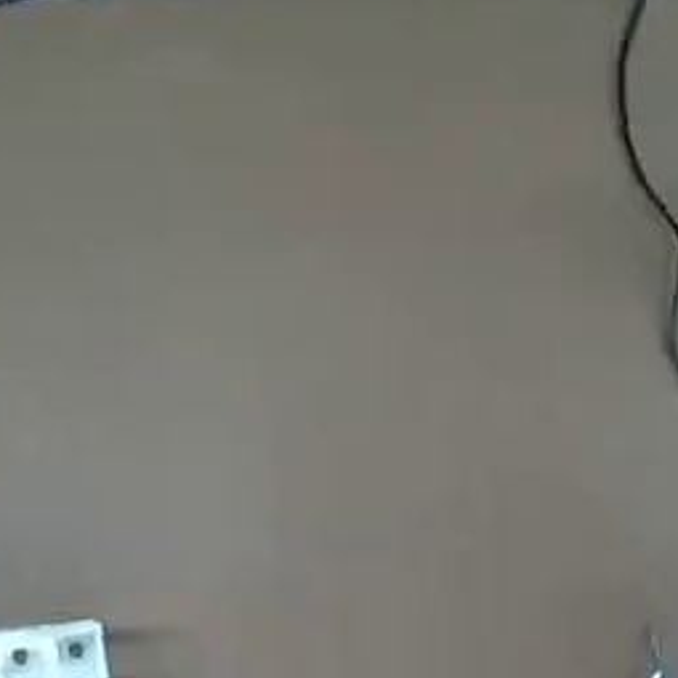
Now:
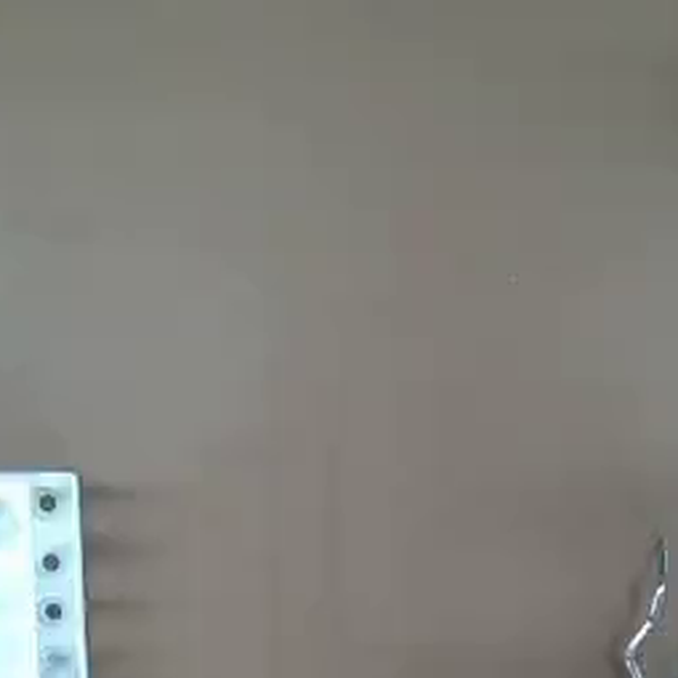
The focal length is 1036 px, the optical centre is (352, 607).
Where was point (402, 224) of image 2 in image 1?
[377, 369]
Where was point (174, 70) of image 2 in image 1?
[161, 259]
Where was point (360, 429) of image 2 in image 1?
[357, 555]
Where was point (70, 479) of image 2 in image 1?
[94, 627]
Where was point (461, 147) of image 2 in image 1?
[422, 297]
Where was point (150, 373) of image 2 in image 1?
[160, 524]
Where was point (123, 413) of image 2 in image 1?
[139, 562]
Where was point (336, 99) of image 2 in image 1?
[306, 268]
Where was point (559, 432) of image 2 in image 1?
[542, 539]
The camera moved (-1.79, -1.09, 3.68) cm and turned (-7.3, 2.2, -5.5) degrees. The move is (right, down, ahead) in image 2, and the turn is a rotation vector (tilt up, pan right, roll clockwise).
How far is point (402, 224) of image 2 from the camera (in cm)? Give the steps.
Same point in image 1: (377, 369)
Lens distortion: small
Corrected for the turn = (377, 369) rotated by (7.3, -2.2, 5.5) degrees = (367, 227)
Parallax in x = 367 - 402 = -35 px
Pixels from centre = 367 - 352 = 15 px
Depth = (focal length × move right - pixels from centre × move ahead) / parallax = (1036 × (-1.79) - 15 × 3.68) / (-35) = (-1854.44 - 55.2) / (-35) = -1909.64 / (-35) = 54.6 cm
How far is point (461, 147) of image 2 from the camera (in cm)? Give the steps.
Same point in image 1: (422, 297)
Lens distortion: small
Corrected for the turn = (422, 297) rotated by (7.3, -2.2, 5.5) degrees = (422, 155)
Parallax in x = 422 - 461 = -39 px
Pixels from centre = 422 - 352 = 70 px
Depth = (focal length × move right - pixels from centre × move ahead) / parallax = (1036 × (-1.79) - 70 × 3.68) / (-39) = (-1854.44 - 257.6) / (-39) = -2112.04 / (-39) = 54.2 cm
